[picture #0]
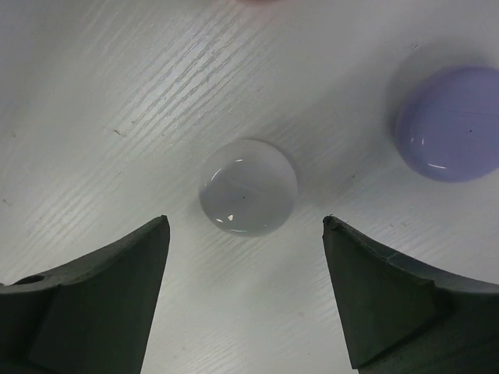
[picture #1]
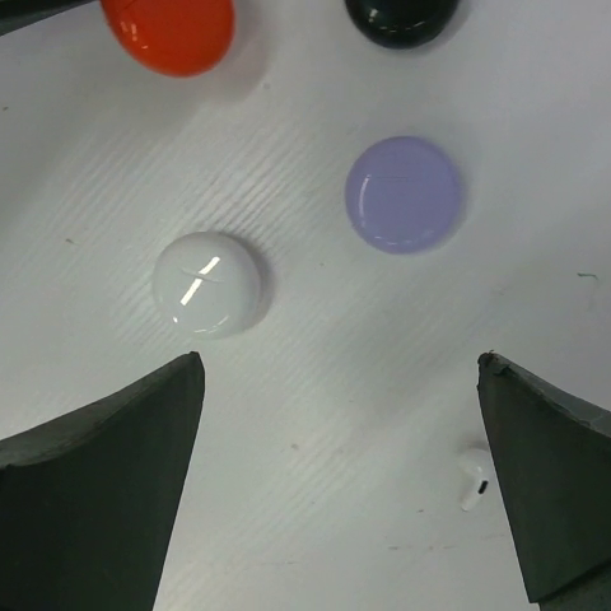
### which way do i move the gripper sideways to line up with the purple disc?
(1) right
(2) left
(1)

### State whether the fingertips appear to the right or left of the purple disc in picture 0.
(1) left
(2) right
(1)

